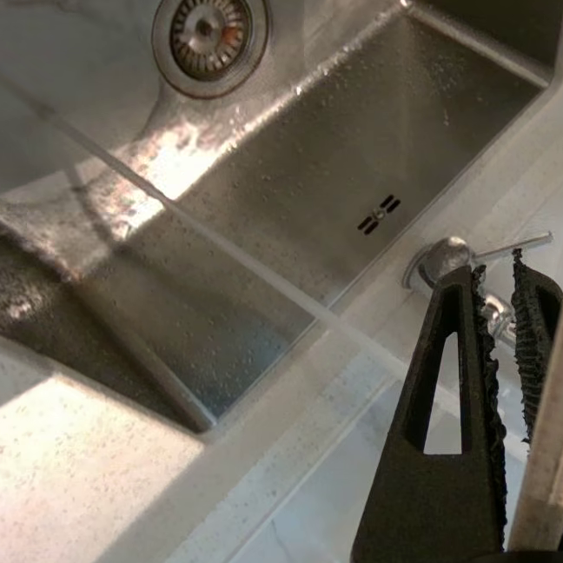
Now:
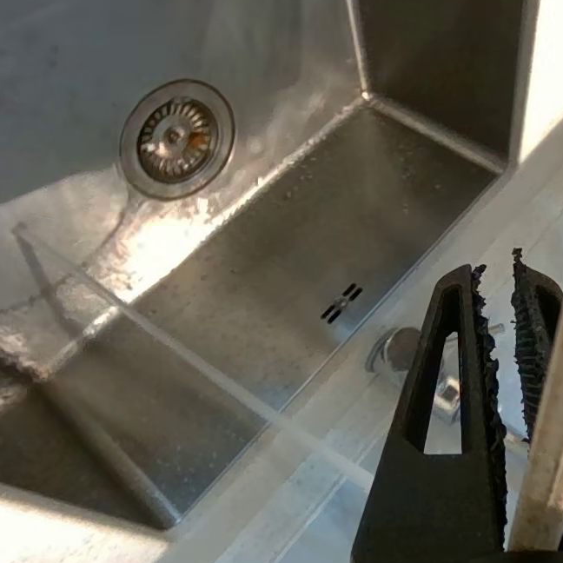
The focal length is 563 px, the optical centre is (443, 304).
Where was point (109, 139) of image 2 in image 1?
[140, 25]
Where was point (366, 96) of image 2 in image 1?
[404, 2]
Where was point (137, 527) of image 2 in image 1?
[175, 425]
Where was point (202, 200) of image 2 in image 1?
[235, 102]
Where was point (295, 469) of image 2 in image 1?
[328, 384]
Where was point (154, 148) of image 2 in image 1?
[186, 39]
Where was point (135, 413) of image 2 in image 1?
[168, 318]
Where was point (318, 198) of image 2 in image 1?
[354, 108]
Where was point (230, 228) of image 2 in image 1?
[263, 135]
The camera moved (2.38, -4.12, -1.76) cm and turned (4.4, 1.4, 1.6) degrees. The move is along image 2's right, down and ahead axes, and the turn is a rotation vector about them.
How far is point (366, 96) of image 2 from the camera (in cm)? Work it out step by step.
Same point in image 1: (404, 2)
Lens distortion: small
Without the rotation = (404, 2) rotated by (-4.4, -1.4, -1.6) degrees = (384, 56)
Shift in y = 56 - 96 = -40 px
Pixels from centre = 56 - 304 = -248 px
Depth = (focal length * move down - pixels from centre * move ahead) / shift = (563 * (-4.12) - (-248) * (-1.76)) / (-40) = (-2319.56 - 436.48) / (-40) = -2756.04 / (-40) = 68.9 cm
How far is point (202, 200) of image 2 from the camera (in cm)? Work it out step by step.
Same point in image 1: (235, 102)
Lens distortion: small
Without the rotation = (235, 102) rotated by (-4.4, -1.4, -1.6) degrees = (219, 154)
Shift in y = 154 - 200 = -46 px
Pixels from centre = 154 - 304 = -150 px
Depth = (focal length * move down - pixels from centre * move ahead) / shift = (563 * (-4.12) - (-150) * (-1.76)) / (-46) = (-2319.56 - 264) / (-46) = -2583.56 / (-46) = 56.2 cm
